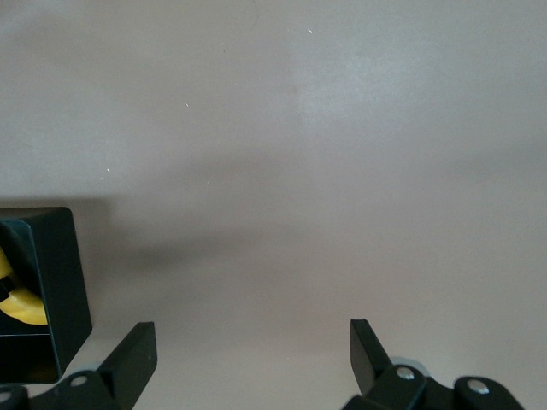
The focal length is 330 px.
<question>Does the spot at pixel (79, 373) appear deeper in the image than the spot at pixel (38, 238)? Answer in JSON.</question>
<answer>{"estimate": false}</answer>
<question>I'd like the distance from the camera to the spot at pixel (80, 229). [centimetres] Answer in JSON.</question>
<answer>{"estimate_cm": 51.8}</answer>
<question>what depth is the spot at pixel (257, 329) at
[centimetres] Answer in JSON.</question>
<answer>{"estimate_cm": 55.8}</answer>
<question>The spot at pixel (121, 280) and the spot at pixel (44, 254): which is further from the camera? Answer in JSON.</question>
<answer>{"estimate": "spot at pixel (121, 280)"}</answer>
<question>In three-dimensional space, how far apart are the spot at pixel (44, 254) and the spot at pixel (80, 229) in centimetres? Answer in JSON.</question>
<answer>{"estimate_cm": 8.7}</answer>
